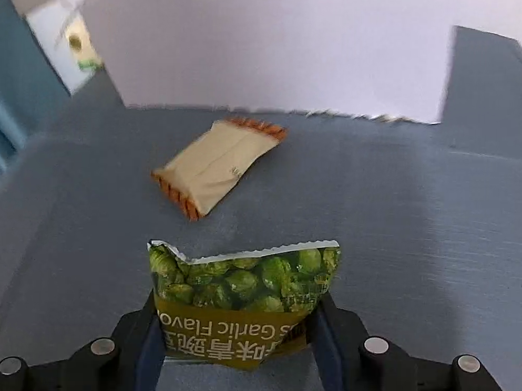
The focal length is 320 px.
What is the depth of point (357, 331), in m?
0.080
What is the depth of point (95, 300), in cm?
16.8
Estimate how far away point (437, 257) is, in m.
0.138
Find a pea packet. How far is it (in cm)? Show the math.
Location: (229, 309)
Endpoints: (155, 305), (316, 305)
Apparent size = 316 − 155 = 161 px
True size ≈ 4.7 cm
Depth = focal length × true size / apparent size = 320 × 4.7 / 161 = 9.3 cm
